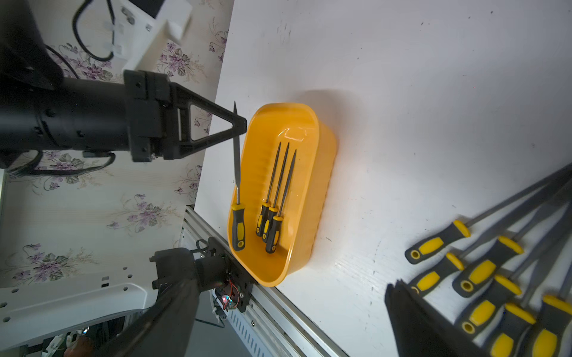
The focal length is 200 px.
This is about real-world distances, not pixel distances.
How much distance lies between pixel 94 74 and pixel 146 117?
51.6cm

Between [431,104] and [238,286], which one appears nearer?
[431,104]

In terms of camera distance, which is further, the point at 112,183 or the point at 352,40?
the point at 112,183

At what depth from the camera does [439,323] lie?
66mm

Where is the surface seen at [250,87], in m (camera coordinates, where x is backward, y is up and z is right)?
(-0.484, 0.203, -0.086)

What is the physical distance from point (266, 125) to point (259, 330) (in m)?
0.352

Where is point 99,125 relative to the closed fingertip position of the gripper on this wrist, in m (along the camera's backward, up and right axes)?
(-0.064, 0.089, -0.149)

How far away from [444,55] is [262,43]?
0.382m

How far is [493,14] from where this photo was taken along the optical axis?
198 millimetres

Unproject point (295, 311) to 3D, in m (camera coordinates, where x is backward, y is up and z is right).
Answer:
(-0.320, -0.201, 0.014)

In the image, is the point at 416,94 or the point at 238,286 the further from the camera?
the point at 238,286

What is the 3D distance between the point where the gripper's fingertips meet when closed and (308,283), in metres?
0.240

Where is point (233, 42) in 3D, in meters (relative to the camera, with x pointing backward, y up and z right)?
(-0.576, 0.361, -0.154)

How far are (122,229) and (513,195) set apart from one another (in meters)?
0.787

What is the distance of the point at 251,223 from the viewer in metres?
0.390

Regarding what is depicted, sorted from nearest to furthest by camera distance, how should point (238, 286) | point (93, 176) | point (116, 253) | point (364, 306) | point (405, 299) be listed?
point (405, 299), point (364, 306), point (238, 286), point (93, 176), point (116, 253)

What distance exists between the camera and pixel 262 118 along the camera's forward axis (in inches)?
14.41

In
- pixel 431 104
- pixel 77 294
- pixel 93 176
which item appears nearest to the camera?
pixel 431 104

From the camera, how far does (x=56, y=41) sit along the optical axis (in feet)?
1.430

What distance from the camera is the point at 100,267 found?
0.556m

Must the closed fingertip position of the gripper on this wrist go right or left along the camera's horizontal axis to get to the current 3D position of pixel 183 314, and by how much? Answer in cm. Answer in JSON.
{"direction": "left", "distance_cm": 4.5}

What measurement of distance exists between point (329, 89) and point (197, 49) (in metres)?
0.506

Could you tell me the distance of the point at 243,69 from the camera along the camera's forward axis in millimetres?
519

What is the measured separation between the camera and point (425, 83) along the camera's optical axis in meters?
0.231

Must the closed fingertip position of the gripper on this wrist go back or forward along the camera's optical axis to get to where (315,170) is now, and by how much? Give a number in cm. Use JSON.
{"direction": "forward", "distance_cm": 16.0}

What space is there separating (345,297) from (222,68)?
0.624 meters

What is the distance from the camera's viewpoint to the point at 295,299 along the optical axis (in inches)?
12.75
